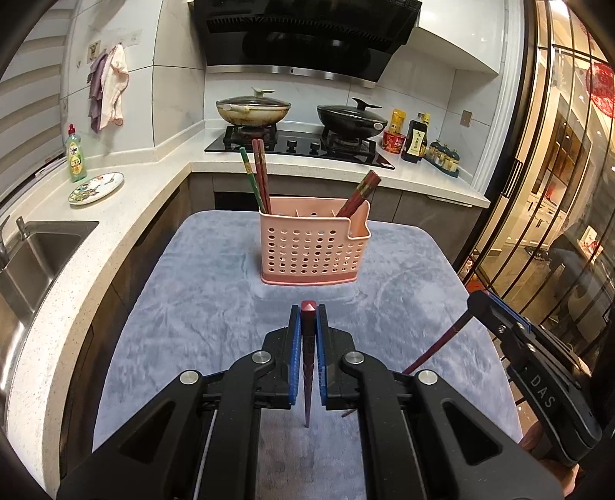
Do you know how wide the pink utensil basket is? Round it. 0.18 metres
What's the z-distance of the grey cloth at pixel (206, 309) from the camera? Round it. 0.36 metres
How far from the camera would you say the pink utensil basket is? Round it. 0.38 metres
